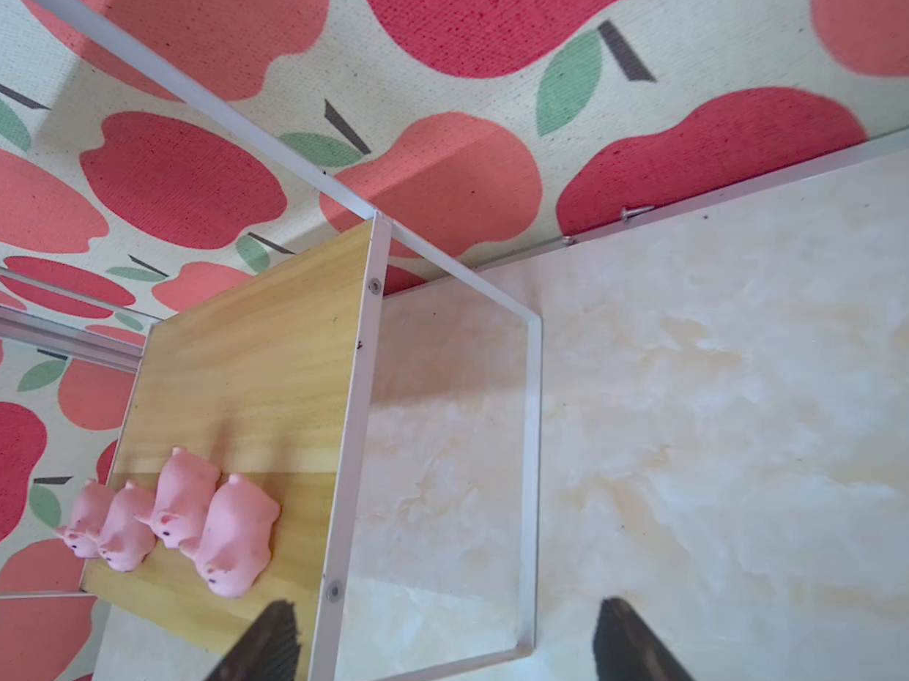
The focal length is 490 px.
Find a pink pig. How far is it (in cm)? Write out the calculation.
Pixel: (229, 553)
Edges: (206, 518), (267, 563)
Size in the image = sqrt((267 - 206)^2 + (563 - 518)^2) = 76 px
Real size: about 3.2 cm
Distance = focal length * real size / size in the image = 490 * 3.2 / 76 = 20.6 cm
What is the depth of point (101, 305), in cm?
65.3
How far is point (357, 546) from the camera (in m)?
0.419
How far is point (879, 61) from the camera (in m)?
0.238
